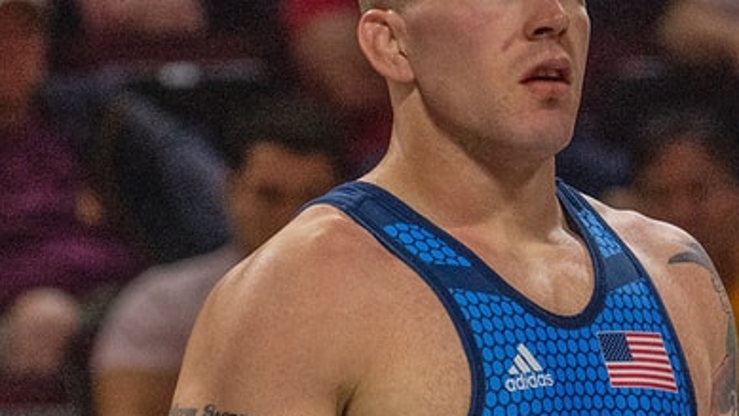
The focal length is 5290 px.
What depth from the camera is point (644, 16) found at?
56.5 ft

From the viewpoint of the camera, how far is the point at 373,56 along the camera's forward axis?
20.9 feet

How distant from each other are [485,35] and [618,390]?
0.44 meters

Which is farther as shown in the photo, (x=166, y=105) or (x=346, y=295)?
(x=166, y=105)

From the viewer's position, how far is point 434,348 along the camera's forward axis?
236 inches

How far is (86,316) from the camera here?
13618 millimetres

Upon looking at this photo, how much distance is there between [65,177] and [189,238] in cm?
38

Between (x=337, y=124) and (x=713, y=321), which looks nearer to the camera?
(x=713, y=321)

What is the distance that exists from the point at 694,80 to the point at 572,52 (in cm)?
911

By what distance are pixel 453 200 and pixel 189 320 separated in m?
6.53

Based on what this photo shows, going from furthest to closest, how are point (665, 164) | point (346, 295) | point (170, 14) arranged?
point (170, 14)
point (665, 164)
point (346, 295)

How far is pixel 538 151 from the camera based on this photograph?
624 cm

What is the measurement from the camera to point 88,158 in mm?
14721

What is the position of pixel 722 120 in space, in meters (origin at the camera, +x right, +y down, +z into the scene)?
(1.02, -0.25, 15.26)

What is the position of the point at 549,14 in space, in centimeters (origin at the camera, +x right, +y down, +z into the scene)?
(21, -23, 617)

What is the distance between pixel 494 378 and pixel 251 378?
0.95 ft

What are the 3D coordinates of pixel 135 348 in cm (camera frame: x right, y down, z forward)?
(-56, 34, 1270)

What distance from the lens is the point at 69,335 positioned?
13368 millimetres

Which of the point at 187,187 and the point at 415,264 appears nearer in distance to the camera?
the point at 415,264

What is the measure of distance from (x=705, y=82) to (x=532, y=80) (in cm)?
915

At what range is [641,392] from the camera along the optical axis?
6.19 m

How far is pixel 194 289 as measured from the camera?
1288 centimetres

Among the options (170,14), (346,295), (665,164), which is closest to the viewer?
(346,295)
